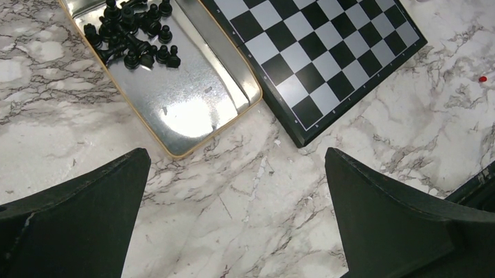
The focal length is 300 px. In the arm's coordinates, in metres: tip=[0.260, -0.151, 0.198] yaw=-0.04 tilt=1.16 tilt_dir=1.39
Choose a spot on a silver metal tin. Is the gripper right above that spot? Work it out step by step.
Silver metal tin: pixel (188, 99)
Spot straight below the gripper: (190, 178)
Gap right in the image: about -0.006 m
Gap up in the image: about 0.086 m
Image right, in the arm's axes = (cos(yaw), sin(yaw)) = (cos(-0.04), sin(-0.04)) = (0.999, -0.040)
Image up, in the arm's axes = (-sin(yaw), cos(yaw)) = (0.040, 0.999)
Move = gap right * image right + gap up * image up = -0.006 * (0.999, -0.040) + 0.086 * (0.040, 0.999) = (-0.003, 0.086) m
Goal = tip + move = (0.260, -0.151) + (-0.003, 0.086) = (0.257, -0.065) m
Length of the move = sqrt((-0.003)^2 + 0.086^2) = 0.086 m
Lined up (within 0.02 m)? 0.086 >= 0.02, so no
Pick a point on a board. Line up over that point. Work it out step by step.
Board: pixel (305, 7)
Spot straight below the gripper: (190, 178)
Gap right in the image: about 0.137 m
Gap up in the image: about 0.223 m
Image right, in the arm's axes = (cos(yaw), sin(yaw)) = (cos(-0.04), sin(-0.04)) = (0.999, -0.040)
Image up, in the arm's axes = (-sin(yaw), cos(yaw)) = (0.040, 0.999)
Move = gap right * image right + gap up * image up = 0.137 * (0.999, -0.040) + 0.223 * (0.040, 0.999) = (0.146, 0.217) m
Goal = tip + move = (0.260, -0.151) + (0.146, 0.217) = (0.406, 0.066) m
Length of the move = sqrt(0.146^2 + 0.217^2) = 0.262 m
Lined up before moving (within 0.02 m)? 0.262 >= 0.02, so no
